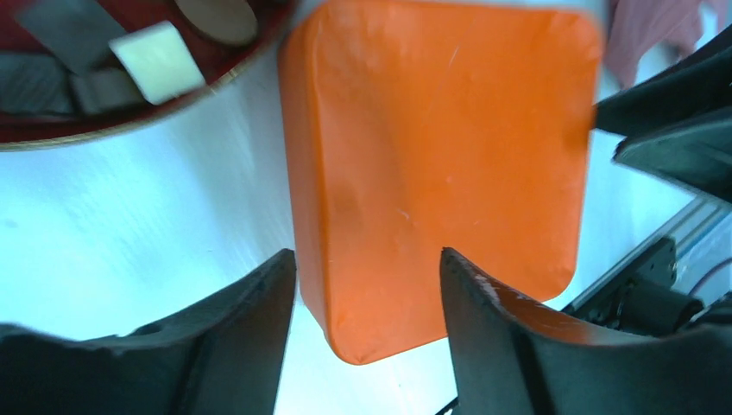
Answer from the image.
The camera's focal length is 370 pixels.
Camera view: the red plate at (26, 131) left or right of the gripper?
From what I can see, left.
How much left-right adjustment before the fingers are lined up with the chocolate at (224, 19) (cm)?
Close to 6.5 centimeters to the left.
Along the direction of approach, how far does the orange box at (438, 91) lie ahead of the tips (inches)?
3.2 inches forward.
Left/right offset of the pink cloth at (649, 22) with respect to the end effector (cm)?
Estimate: 24.0 centimeters to the right.
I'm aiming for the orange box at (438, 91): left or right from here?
I'd say right.
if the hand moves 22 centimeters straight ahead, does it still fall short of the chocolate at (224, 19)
No.
